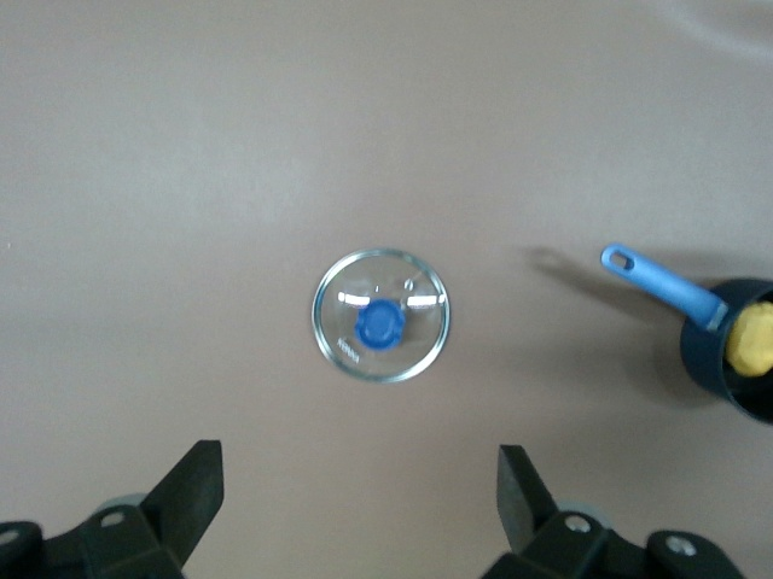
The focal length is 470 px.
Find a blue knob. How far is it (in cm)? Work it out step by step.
Pixel: (379, 325)
Edges: (375, 348), (384, 300)
Size in pixels = √((384 − 375)² + (348 − 300)²) = 49 px
Real size ≈ 5.8 cm
Depth = focal length × real size / size in pixels = 470 × 5.8 / 49 = 55.6 cm
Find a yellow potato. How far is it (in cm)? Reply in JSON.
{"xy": [750, 340], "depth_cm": 54.5}
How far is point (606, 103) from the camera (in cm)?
56.5
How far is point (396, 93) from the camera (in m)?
0.561
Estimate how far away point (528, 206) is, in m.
0.582
